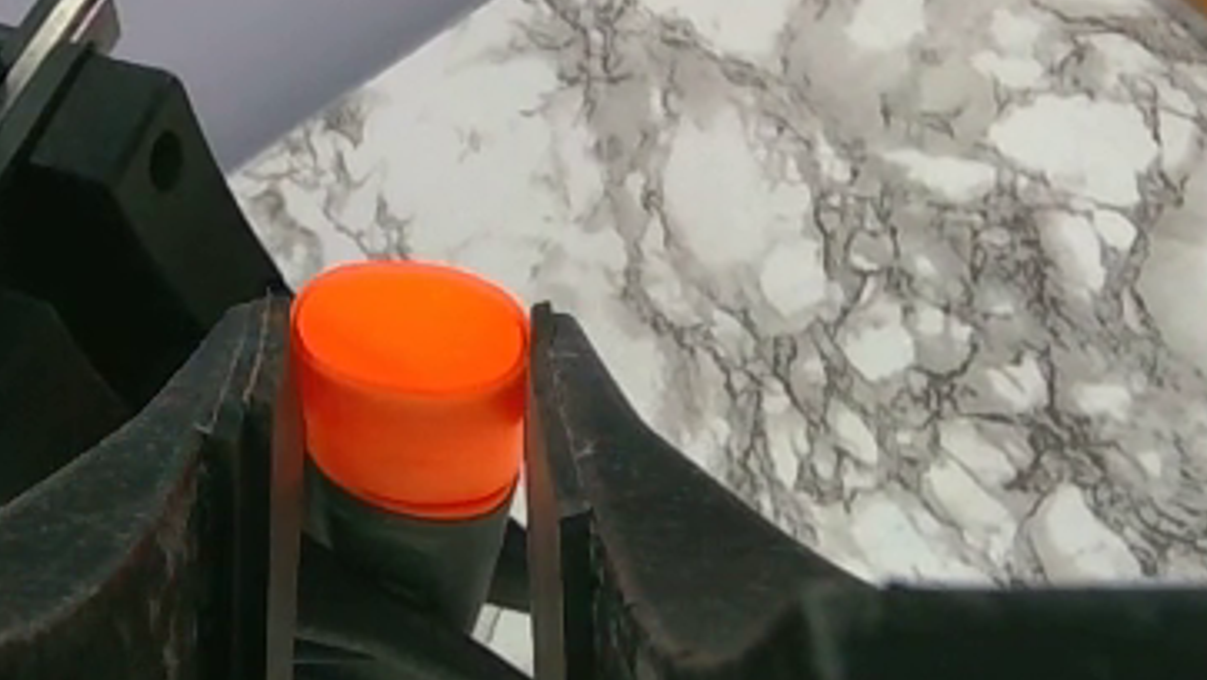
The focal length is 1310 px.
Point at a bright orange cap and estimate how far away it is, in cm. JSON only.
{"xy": [408, 348], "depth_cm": 13.8}
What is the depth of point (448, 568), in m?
0.18
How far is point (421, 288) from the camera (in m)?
0.15
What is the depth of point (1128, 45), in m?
0.45
